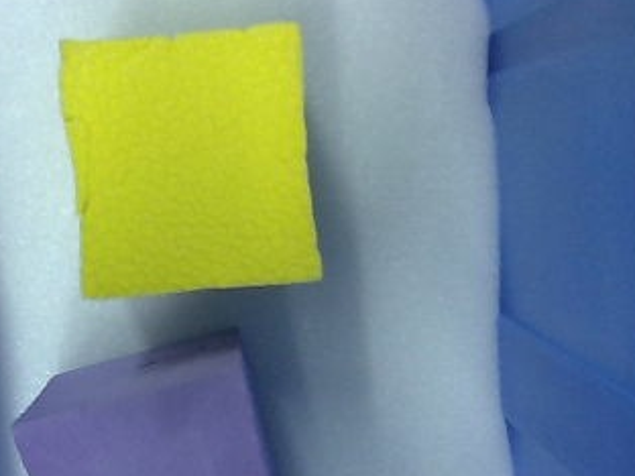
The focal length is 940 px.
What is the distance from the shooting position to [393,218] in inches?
11.16

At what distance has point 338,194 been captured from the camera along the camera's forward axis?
282mm

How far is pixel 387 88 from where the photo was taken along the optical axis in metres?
0.280

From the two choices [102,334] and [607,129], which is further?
[102,334]

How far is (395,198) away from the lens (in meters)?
0.283

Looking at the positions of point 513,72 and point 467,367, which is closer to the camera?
point 513,72

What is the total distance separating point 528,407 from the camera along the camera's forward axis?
0.890 ft

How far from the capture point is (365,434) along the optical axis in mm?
289

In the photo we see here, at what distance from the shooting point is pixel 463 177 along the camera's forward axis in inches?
11.18

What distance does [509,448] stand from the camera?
0.294 m

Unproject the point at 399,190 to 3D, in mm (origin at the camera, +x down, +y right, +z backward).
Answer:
(-14, 24, -283)

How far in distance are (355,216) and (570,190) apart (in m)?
0.069

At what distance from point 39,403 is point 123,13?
0.114 metres

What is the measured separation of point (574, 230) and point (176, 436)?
108 millimetres

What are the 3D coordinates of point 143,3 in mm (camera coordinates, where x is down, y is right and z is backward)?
(-68, -50, -273)

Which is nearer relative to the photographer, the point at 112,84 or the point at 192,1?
the point at 112,84

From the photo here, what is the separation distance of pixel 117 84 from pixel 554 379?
0.440ft
